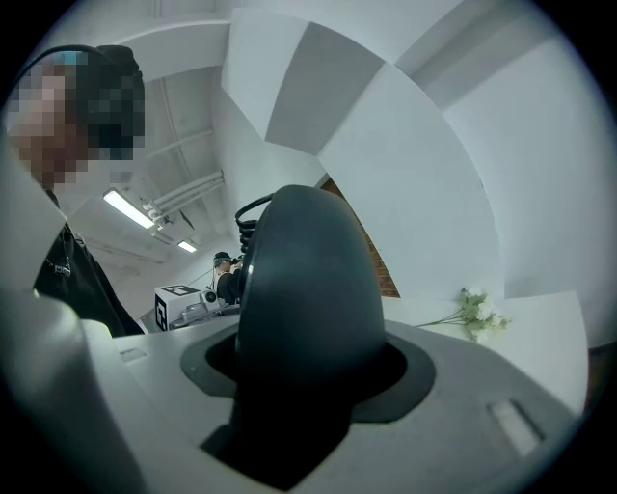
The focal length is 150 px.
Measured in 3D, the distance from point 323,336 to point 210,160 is 187 centimeters.
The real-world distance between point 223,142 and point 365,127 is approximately 119 centimeters.
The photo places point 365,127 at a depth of 26 centimeters.
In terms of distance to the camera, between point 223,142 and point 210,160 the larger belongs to point 210,160.
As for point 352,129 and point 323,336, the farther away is point 352,129.
